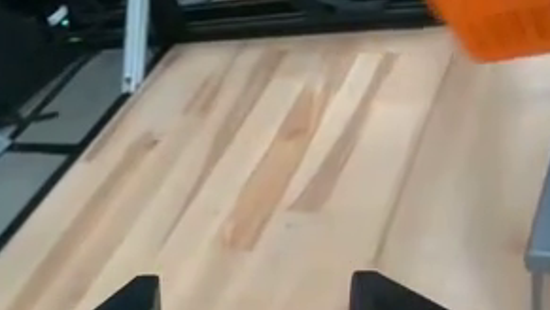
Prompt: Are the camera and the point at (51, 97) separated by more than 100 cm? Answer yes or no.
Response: Yes.

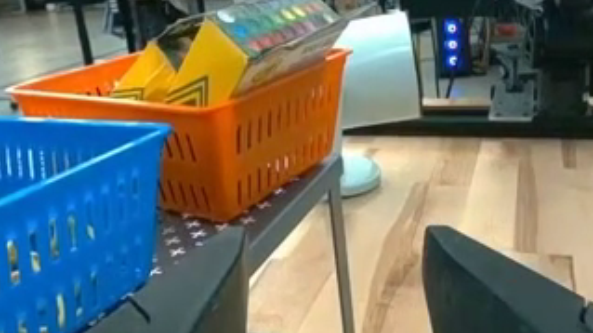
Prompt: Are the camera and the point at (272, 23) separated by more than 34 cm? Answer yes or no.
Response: No.

